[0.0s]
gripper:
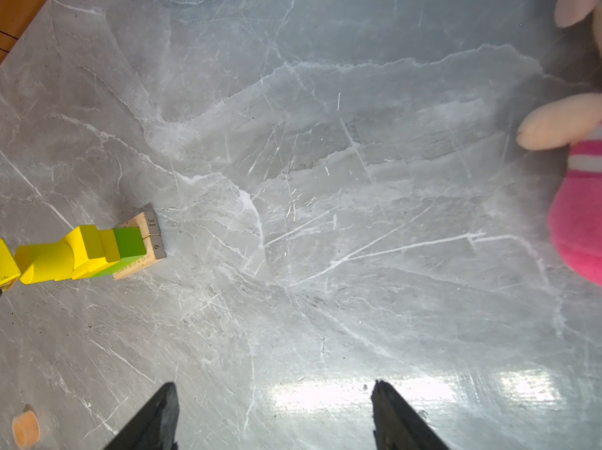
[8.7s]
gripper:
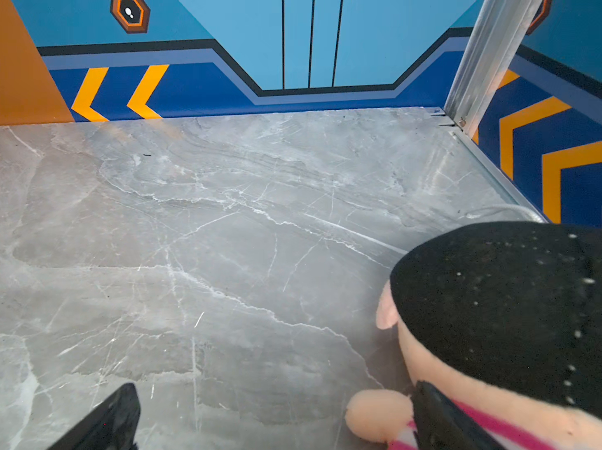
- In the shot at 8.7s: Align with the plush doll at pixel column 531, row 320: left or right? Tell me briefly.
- Hmm, right.
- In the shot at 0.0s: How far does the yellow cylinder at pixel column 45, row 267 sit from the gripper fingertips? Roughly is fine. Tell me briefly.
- roughly 23 cm
